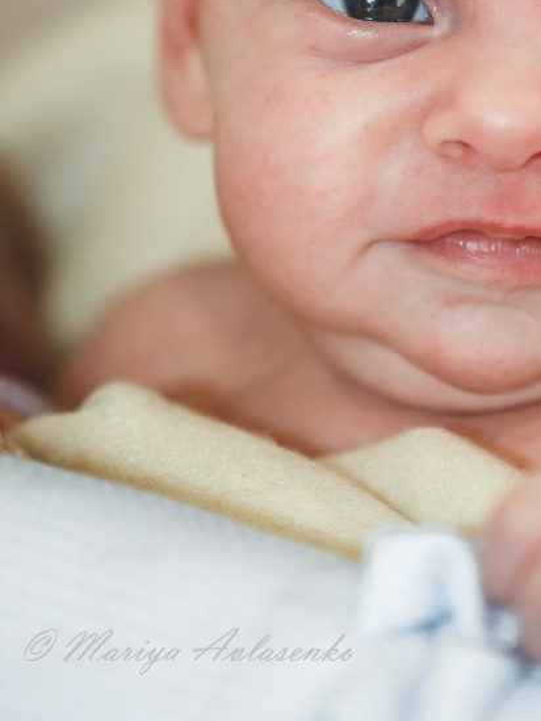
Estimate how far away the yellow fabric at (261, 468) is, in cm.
40.6
